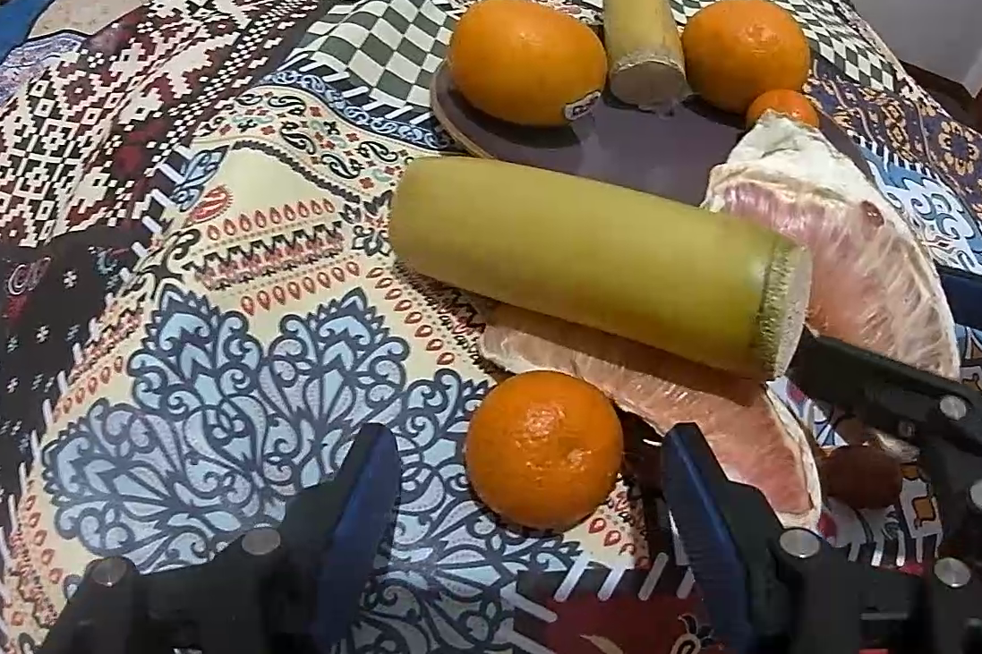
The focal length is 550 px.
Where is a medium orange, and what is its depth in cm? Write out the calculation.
Pixel: (547, 438)
Endpoints: (469, 427), (618, 472)
Span in pixels = √((618 − 469)² + (472 − 427)²) = 156 px
Physical span ≈ 3.5 cm
Distance from the camera = focal length × physical span / span in pixels = 550 × 3.5 / 156 = 12.3 cm
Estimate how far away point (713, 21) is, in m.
0.227
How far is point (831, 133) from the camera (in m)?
0.233
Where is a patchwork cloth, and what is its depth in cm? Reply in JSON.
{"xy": [164, 321], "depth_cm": 11.9}
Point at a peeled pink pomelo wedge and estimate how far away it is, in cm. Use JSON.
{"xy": [751, 430], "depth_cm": 12.2}
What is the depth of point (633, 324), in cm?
12.3
